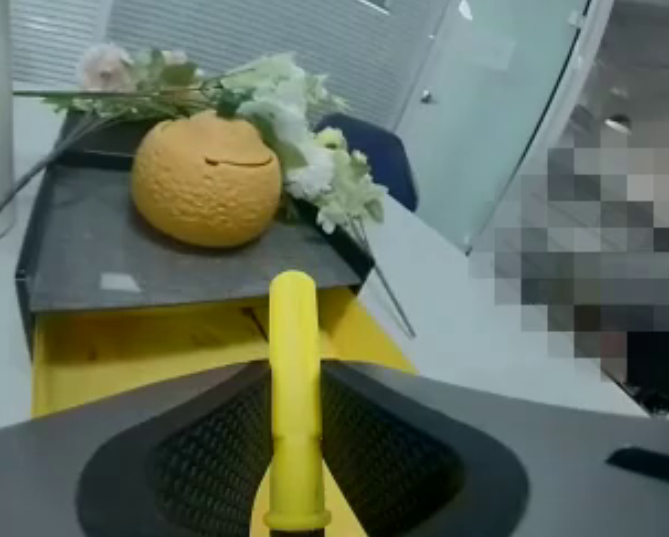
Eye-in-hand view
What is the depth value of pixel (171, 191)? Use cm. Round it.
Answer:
Maybe 16 centimetres.
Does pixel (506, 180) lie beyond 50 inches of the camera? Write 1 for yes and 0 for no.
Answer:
1
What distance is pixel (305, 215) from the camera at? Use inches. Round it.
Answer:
Around 11 inches.
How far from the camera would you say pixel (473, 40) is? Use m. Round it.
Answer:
Roughly 1.40 metres.
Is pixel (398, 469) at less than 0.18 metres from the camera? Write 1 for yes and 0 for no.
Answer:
1
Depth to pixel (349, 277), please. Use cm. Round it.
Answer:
The camera is 23 centimetres from pixel (349, 277).
